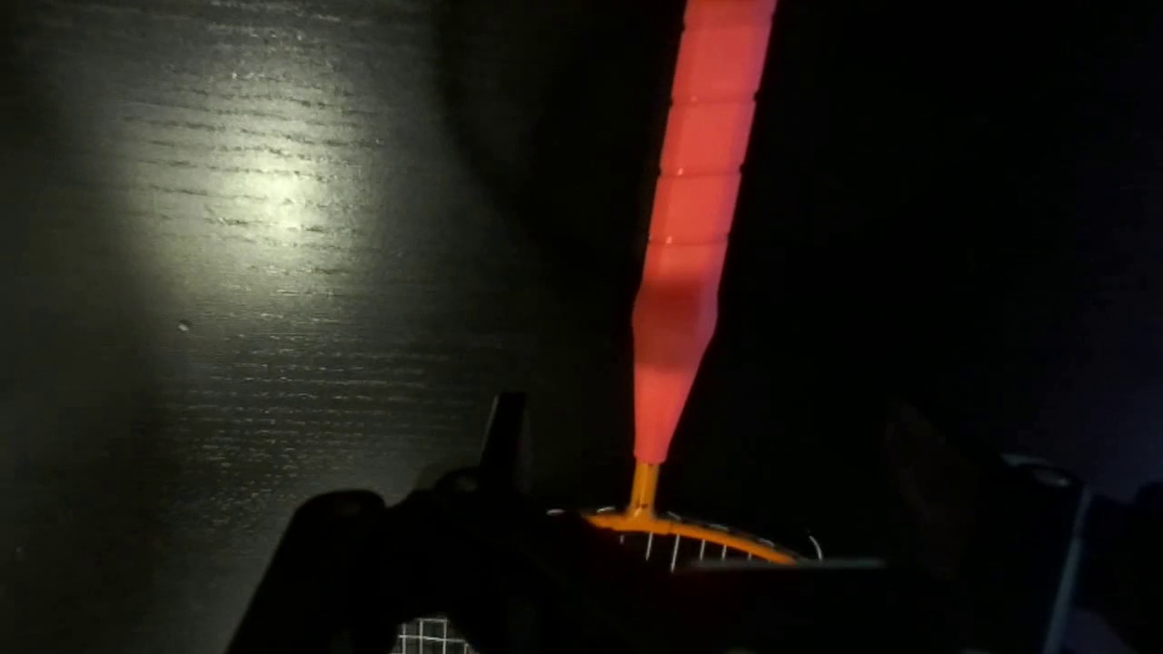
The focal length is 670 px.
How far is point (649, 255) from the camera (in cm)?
20.8
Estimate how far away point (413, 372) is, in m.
0.23
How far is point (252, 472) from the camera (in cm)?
24.4
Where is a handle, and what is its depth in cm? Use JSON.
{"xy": [680, 284], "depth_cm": 20.5}
